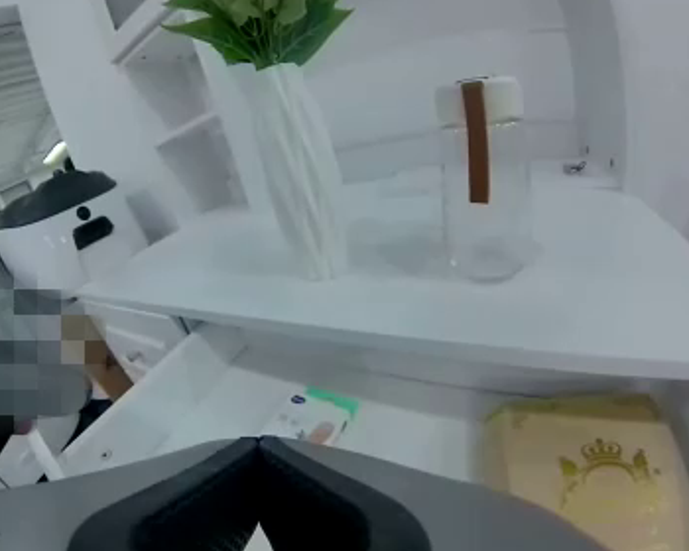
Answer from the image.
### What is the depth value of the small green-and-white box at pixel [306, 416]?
About 0.287 meters.

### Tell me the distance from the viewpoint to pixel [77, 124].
About 0.998 meters.

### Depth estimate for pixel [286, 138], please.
About 0.243 meters.

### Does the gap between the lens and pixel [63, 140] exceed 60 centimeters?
Yes.

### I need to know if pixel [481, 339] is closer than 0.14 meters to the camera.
No.

